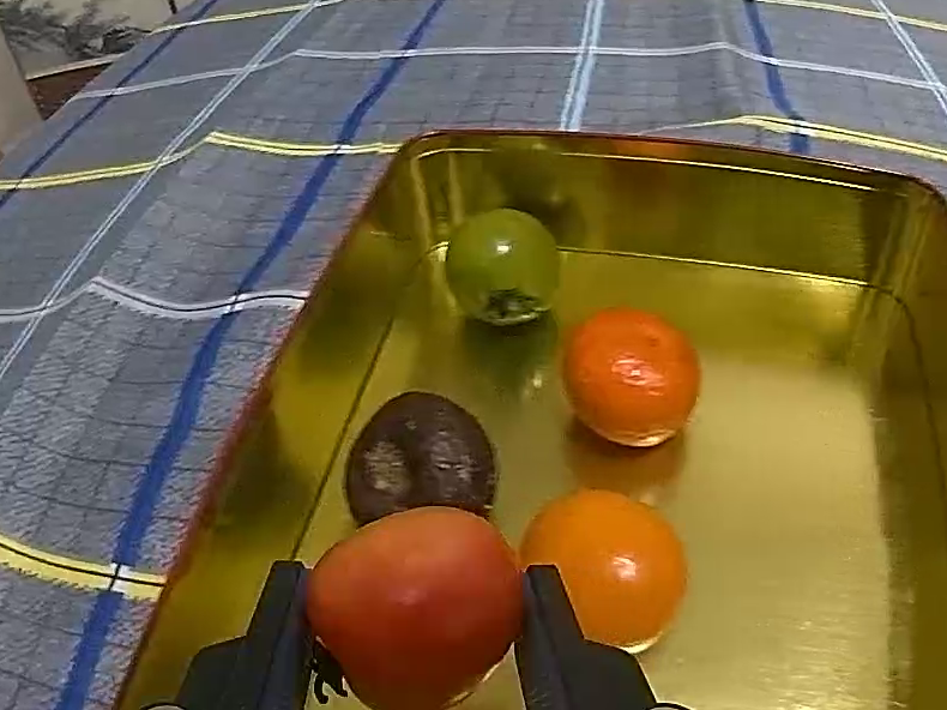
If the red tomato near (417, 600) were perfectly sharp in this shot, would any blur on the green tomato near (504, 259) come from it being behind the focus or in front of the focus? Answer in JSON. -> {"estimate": "behind the focus"}
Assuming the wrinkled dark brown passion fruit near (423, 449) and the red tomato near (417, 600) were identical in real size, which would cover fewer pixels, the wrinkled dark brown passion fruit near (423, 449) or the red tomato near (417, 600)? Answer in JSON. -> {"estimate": "the wrinkled dark brown passion fruit"}
